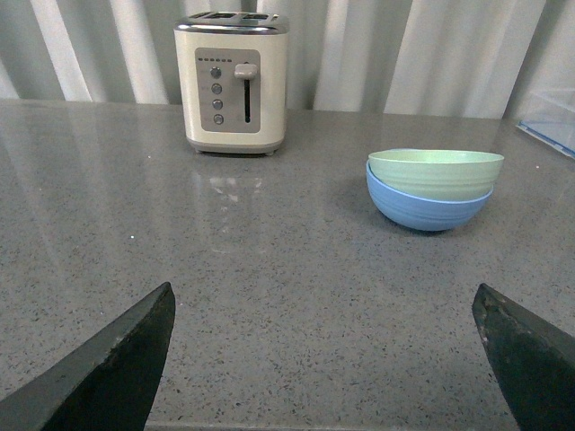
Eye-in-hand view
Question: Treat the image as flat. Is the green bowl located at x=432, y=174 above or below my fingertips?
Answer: above

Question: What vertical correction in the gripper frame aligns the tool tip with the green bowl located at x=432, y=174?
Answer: 2.5 inches down

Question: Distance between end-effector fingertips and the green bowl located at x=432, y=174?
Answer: around 11.1 inches

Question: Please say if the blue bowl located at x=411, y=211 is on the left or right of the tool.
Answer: right

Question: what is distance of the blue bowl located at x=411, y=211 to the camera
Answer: around 14.2 inches

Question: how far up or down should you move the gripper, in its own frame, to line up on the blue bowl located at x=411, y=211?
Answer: 4.1 inches down

